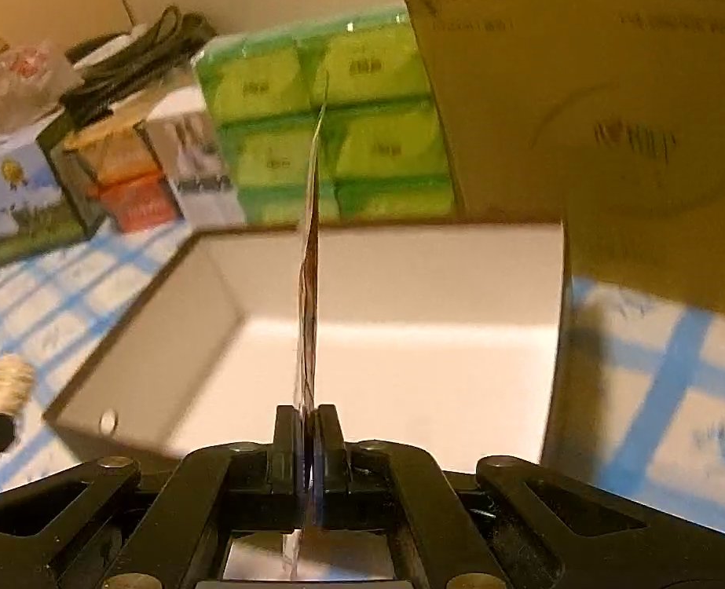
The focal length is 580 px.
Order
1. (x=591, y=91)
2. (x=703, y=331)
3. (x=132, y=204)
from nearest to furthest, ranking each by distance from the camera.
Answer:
(x=591, y=91) → (x=703, y=331) → (x=132, y=204)

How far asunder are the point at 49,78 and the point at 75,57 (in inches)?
13.42

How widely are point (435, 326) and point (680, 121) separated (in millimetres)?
277

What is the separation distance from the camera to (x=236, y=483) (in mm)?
91

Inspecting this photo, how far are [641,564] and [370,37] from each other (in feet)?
1.76

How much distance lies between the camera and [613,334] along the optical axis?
1.524 ft

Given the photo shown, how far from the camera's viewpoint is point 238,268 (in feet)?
1.86

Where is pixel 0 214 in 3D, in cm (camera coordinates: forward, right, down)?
(86.7, -61.9, -13.5)

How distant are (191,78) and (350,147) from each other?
886 mm

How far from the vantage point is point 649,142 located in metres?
0.39

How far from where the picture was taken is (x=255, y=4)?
1.36 meters

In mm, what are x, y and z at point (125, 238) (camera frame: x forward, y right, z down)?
(871, -372, -88)

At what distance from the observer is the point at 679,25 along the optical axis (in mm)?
313

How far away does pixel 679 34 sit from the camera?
0.32 metres

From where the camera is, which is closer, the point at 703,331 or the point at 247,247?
the point at 703,331

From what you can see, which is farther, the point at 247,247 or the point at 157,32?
the point at 157,32

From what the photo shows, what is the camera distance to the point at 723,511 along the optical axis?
315 mm

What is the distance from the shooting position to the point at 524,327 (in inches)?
19.60

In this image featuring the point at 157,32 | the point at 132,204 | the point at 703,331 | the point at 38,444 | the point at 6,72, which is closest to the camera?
the point at 703,331

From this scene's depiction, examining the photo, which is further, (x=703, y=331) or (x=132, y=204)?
(x=132, y=204)

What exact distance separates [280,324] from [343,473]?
0.50m

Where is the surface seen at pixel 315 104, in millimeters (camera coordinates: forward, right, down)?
(581, -46, -195)

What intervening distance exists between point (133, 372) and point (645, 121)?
45.4cm
